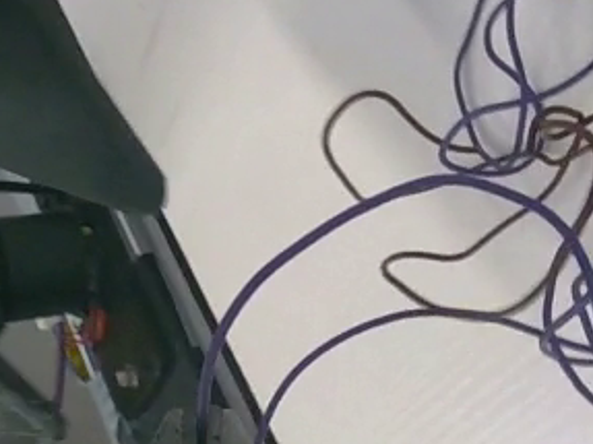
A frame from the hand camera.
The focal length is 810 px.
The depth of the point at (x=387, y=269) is 28.9 centimeters.
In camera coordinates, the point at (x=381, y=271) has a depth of 29.1 centimeters.
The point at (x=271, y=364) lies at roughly 35.1 centimeters from the camera.
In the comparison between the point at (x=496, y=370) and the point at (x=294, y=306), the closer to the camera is the point at (x=496, y=370).
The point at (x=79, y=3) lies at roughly 48.2 centimeters from the camera.
